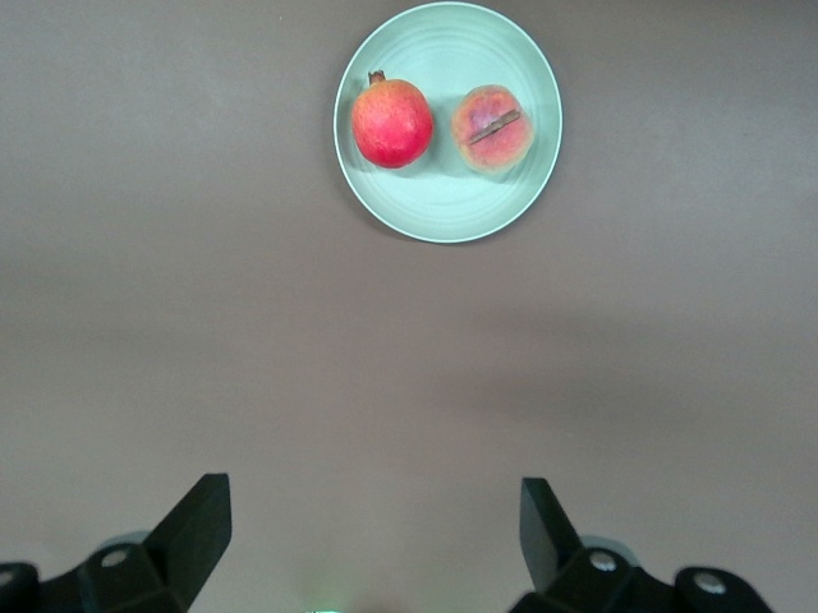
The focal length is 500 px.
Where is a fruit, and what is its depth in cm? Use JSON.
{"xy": [393, 127], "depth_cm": 44.6}
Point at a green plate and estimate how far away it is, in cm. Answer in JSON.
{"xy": [447, 47], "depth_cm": 48.8}
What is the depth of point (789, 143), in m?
0.52
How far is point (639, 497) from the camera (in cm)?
62.1
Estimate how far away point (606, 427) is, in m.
0.60
